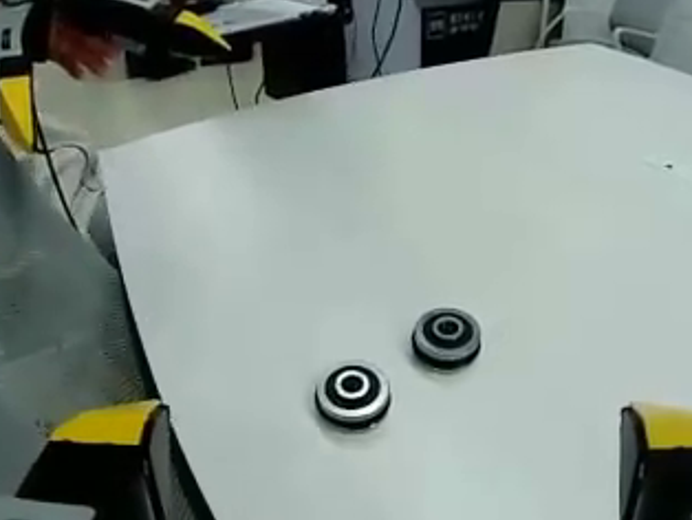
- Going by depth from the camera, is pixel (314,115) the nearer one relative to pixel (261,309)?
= No
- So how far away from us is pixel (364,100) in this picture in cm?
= 66.9
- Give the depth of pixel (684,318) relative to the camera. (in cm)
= 29.1
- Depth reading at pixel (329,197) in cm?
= 45.7
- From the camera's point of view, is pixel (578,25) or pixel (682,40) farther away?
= pixel (578,25)
